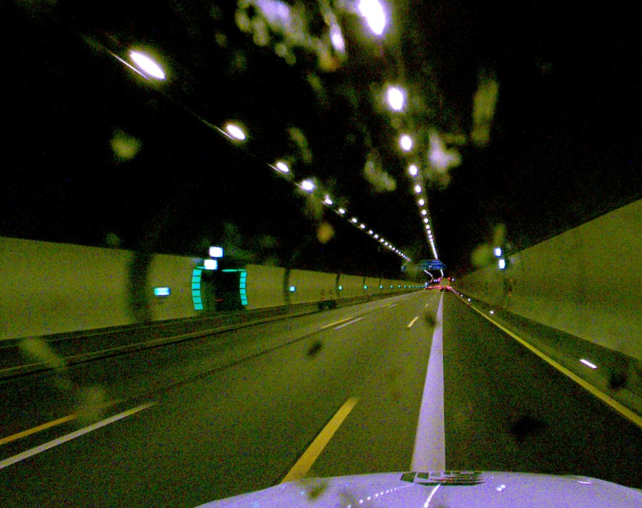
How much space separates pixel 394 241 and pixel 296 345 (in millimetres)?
59408

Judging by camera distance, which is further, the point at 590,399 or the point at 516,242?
the point at 516,242

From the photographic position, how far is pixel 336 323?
20811 millimetres

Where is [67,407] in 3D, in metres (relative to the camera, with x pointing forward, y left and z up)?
(7.14, 3.09, -1.94)

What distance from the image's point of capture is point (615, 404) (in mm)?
5486

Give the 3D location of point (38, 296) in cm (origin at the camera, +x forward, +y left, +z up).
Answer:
(1839, 864, -141)

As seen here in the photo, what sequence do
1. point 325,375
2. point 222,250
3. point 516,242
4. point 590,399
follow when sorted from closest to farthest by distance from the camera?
1. point 590,399
2. point 325,375
3. point 516,242
4. point 222,250

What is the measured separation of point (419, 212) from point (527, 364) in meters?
34.6

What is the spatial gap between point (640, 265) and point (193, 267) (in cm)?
2285

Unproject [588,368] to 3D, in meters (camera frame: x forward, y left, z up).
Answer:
(7.56, -4.50, -1.90)

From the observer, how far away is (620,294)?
31.3 feet

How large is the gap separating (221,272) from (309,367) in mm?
24622

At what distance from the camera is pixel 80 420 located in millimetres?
6414

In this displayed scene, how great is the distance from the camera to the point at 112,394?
7887mm

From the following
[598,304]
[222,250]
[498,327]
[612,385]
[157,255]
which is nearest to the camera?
[612,385]

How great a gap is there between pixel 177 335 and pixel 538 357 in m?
10.0

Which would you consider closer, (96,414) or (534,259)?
(96,414)

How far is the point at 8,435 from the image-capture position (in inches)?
233

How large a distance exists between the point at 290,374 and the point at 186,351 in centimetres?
471

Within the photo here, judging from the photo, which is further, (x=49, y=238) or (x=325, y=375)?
(x=49, y=238)

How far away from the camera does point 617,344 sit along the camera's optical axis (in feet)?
29.9

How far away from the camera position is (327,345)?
13200 millimetres

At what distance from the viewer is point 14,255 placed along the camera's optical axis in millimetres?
17463
